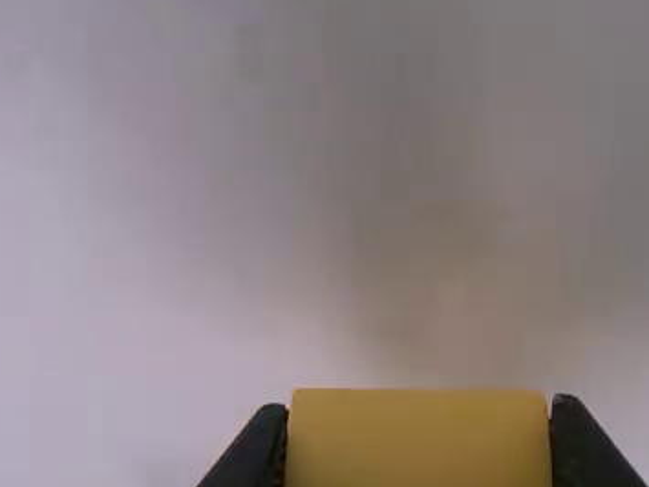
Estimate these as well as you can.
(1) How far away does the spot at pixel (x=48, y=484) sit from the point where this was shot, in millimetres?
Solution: Approximately 234 millimetres.
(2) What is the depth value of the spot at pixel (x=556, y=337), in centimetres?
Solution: Around 11.5 centimetres.
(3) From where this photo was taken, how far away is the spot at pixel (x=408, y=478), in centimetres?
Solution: It's 8.1 centimetres away.
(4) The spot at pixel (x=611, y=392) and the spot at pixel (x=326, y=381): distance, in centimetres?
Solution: Just about 5.4 centimetres.
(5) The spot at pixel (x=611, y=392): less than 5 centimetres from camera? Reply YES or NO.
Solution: NO
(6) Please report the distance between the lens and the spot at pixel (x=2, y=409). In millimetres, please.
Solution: Depth: 204 millimetres.
